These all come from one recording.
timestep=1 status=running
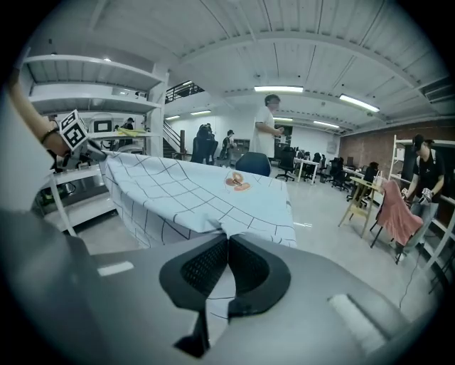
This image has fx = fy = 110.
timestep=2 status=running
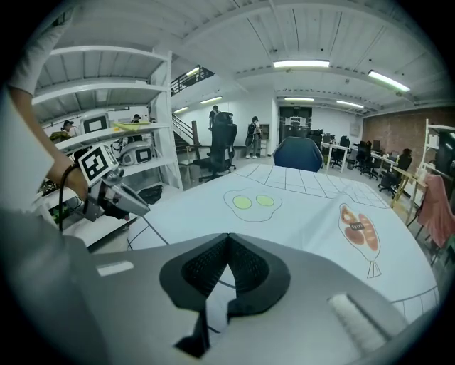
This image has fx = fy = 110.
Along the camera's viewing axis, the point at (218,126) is 1.3 m out.
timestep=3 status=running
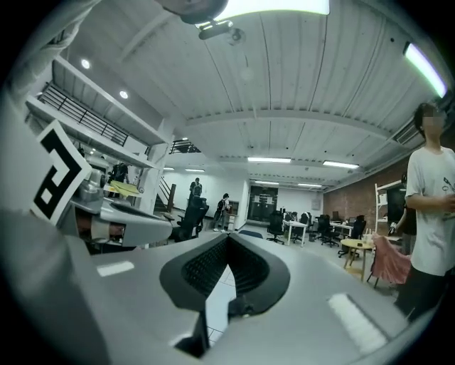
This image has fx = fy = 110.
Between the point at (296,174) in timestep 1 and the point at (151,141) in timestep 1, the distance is 4.7 m.
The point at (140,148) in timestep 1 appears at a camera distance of 1.3 m.
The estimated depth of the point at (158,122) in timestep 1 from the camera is 1.6 m.
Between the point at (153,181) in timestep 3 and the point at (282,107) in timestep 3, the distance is 2.6 m.
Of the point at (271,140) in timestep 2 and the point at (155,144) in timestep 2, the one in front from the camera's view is the point at (155,144) in timestep 2.
